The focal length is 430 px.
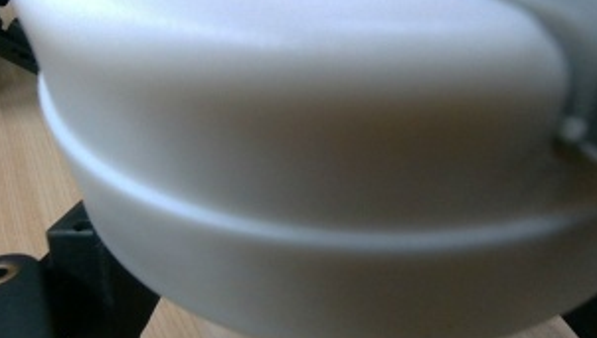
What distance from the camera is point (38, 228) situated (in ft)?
0.564

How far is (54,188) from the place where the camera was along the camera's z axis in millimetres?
187

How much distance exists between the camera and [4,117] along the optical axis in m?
0.232

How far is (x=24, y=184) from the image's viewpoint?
0.625 ft

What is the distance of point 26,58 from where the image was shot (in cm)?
23.5
